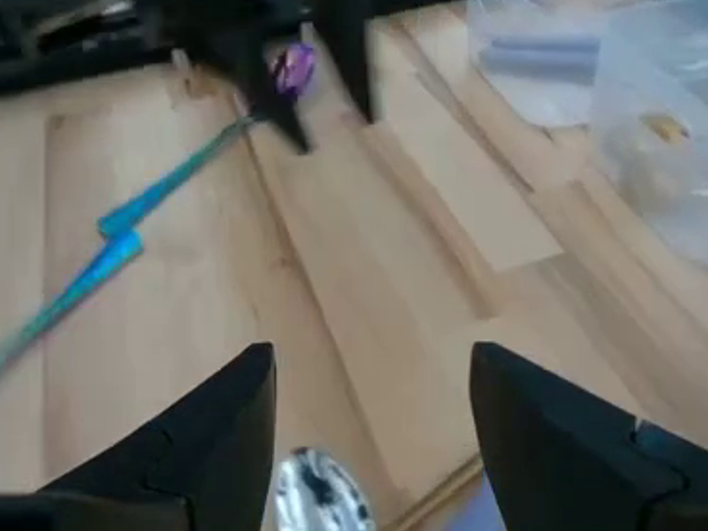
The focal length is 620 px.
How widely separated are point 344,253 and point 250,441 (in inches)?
10.43

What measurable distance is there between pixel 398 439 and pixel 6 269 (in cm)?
23.9

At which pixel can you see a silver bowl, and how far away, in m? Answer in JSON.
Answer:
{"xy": [327, 497], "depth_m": 0.237}

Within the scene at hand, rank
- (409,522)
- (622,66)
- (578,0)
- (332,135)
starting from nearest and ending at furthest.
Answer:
(409,522)
(622,66)
(332,135)
(578,0)

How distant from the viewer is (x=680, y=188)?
0.313 metres

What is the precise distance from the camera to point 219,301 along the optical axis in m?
0.322

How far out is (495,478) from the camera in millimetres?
97

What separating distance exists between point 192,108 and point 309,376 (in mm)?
251

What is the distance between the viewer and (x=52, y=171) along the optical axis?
0.404 m

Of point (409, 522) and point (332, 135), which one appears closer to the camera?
point (409, 522)

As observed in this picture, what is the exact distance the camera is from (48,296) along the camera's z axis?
0.327 m

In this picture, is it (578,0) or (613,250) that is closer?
(613,250)

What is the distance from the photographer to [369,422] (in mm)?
272

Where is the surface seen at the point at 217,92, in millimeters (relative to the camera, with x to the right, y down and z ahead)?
(-103, -130, 462)

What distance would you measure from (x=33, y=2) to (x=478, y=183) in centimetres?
26.1

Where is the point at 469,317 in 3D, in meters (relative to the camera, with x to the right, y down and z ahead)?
(0.056, 0.026, 0.311)

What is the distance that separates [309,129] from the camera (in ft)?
1.400

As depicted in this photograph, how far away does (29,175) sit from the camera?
15.79 inches
